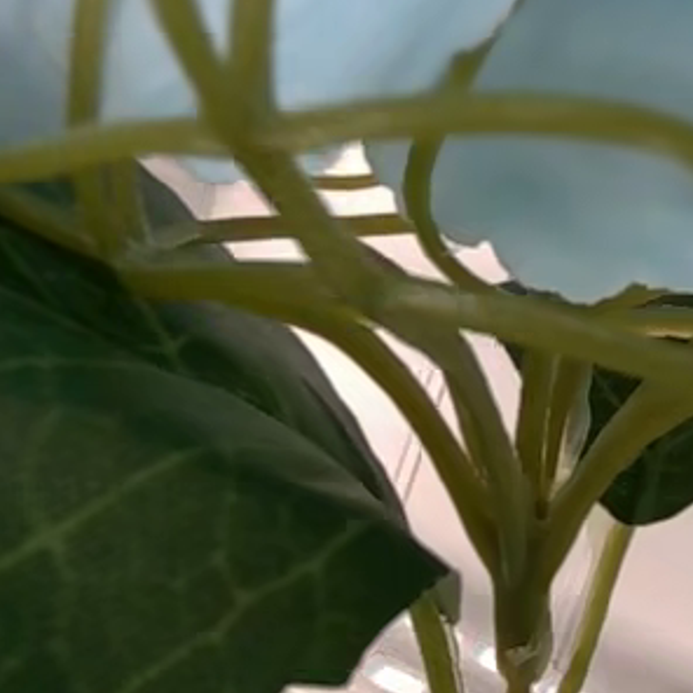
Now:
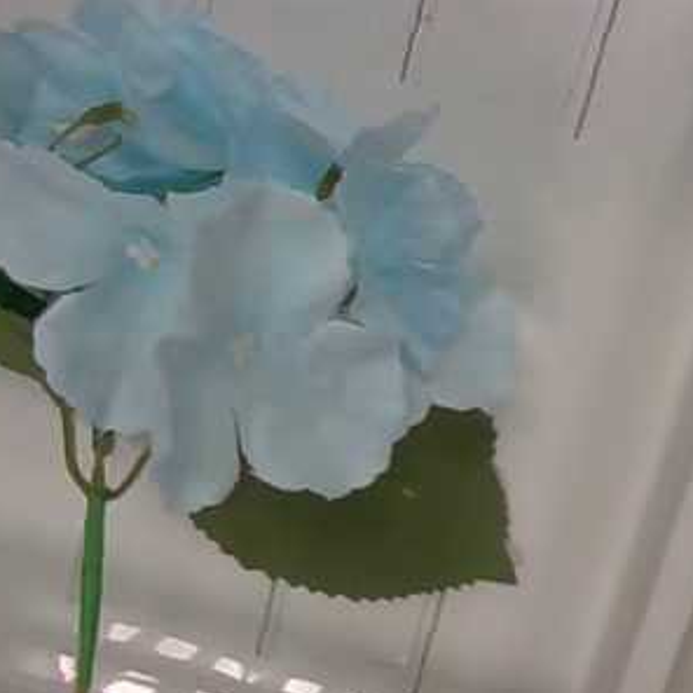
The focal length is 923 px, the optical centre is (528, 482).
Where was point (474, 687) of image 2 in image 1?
out of view
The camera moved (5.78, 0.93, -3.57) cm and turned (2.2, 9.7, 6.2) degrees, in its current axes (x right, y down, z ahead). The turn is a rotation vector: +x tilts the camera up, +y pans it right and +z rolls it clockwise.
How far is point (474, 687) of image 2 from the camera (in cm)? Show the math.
In image 1: out of view, so can't triangulate
Depth by eye: about 29.6 cm
